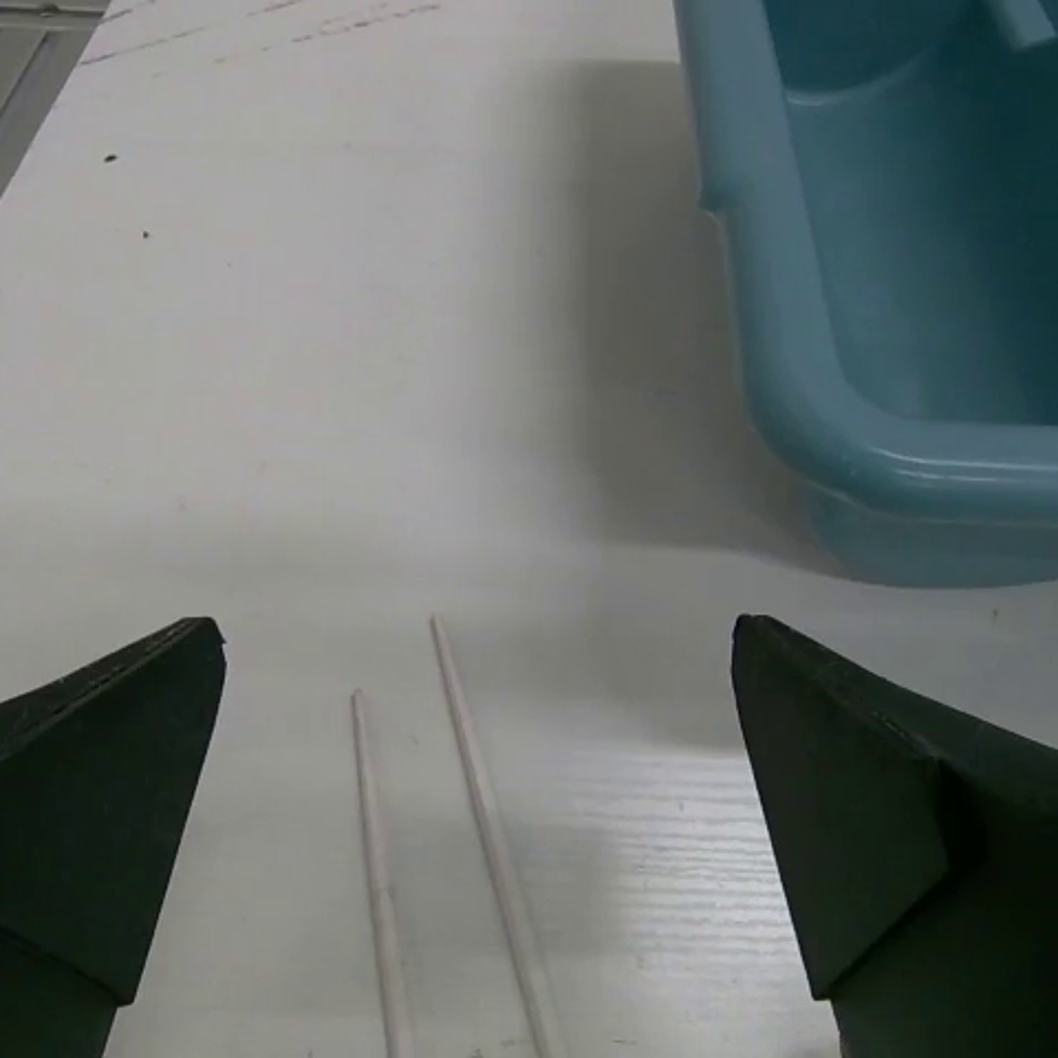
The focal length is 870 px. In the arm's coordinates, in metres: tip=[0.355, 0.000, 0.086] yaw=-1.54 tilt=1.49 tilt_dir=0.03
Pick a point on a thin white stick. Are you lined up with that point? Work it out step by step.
Thin white stick: at (525, 948)
Spot straight below the gripper: (472, 781)
Error right in the picture ≈ 0.013 m
Error up in the picture ≈ -0.037 m
Picture right, in the arm's axes = (cos(yaw), sin(yaw)) = (cos(-1.54), sin(-1.54)) = (0.031, -1.000)
Picture up, in the arm's axes = (-sin(yaw), cos(yaw)) = (1.000, 0.031)
Move = error right * picture right + error up * picture up = 0.013 * (0.031, -1.000) + (-0.037) * (1.000, 0.031) = (-0.037, -0.014) m
Target = tip + move = (0.355, 0.000) + (-0.037, -0.014) = (0.318, -0.014) m
Length of the move = sqrt((-0.037)^2 + (-0.014)^2) = 0.040 m
Lined up (within 0.02 m)? 0.040 >= 0.02, so no
